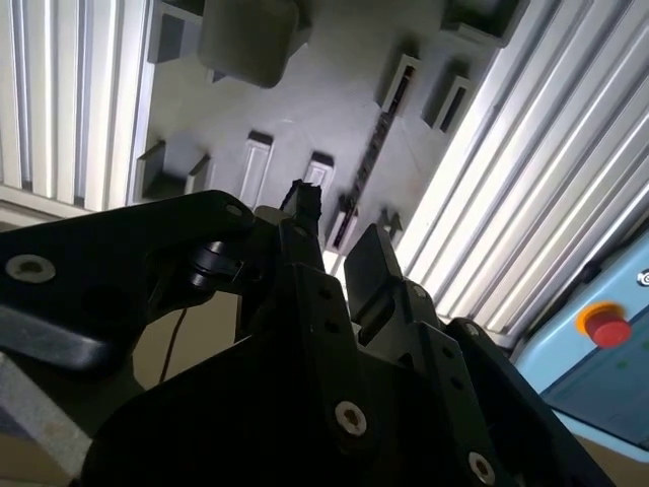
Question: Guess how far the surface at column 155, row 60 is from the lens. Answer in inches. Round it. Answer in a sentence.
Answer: The surface at column 155, row 60 sits 9 in from the camera.

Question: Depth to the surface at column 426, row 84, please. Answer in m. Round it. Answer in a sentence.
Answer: The depth of the surface at column 426, row 84 is 0.27 m.

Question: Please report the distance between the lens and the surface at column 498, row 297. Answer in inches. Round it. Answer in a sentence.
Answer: Seen from the camera, the surface at column 498, row 297 lies at a depth of 14 in.

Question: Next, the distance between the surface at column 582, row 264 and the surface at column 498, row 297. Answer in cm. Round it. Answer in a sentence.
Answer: The distance of the surface at column 582, row 264 from the surface at column 498, row 297 is about 7 cm.

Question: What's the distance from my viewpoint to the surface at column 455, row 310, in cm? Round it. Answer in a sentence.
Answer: Relative to the camera, the surface at column 455, row 310 sits at a depth of 37 cm.

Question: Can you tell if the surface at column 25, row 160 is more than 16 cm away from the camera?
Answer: Yes.

